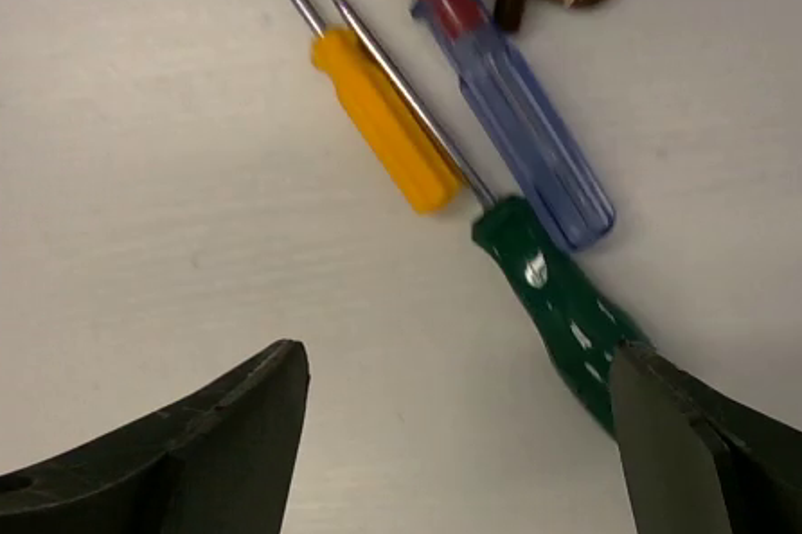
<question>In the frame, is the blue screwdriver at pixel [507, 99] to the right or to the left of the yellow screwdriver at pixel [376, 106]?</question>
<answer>right</answer>
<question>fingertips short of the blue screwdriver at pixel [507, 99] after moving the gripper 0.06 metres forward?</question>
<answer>yes</answer>
